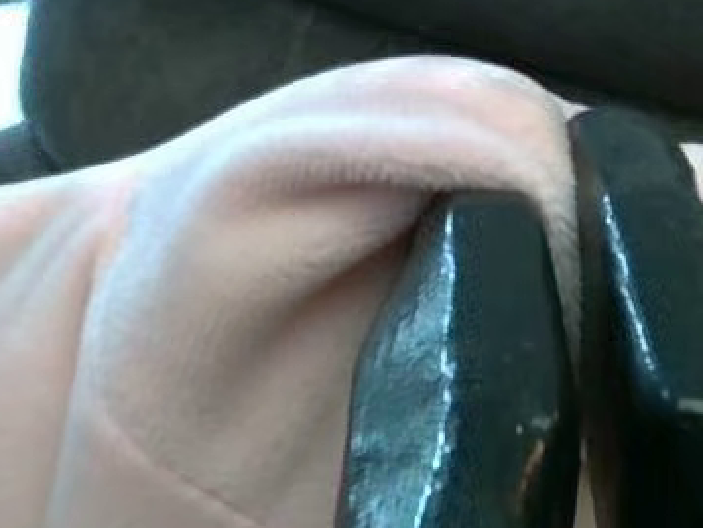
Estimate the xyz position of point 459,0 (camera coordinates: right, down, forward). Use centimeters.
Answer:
(6.8, -16.5, 47.6)

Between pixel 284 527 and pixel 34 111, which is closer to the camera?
pixel 284 527

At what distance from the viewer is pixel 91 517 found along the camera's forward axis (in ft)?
0.301

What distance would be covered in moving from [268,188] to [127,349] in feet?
0.078

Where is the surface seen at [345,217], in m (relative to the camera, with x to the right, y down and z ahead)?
(0.000, -0.005, 0.079)

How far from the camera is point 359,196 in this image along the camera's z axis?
0.079 meters

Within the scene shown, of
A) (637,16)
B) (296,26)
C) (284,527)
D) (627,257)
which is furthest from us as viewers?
(296,26)

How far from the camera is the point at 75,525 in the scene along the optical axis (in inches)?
3.68

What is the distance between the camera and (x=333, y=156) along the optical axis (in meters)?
0.079

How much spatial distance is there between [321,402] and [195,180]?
0.027 meters

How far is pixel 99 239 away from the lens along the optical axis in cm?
10.2

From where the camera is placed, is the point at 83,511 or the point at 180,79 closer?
the point at 83,511

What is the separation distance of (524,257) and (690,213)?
0.015 metres

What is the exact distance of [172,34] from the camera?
577mm

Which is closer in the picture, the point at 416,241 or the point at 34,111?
the point at 416,241

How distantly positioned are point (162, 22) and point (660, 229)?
569mm

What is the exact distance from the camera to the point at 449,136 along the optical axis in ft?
0.253

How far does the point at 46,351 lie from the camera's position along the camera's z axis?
0.106 m

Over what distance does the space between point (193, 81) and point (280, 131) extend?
1.694 feet

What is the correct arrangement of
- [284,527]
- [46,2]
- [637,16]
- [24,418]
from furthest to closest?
[46,2] > [637,16] > [24,418] > [284,527]

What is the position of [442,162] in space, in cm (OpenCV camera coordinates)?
(0.9, -1.0, 7.6)

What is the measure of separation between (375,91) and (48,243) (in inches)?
2.11

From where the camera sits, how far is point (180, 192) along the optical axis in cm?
8.6
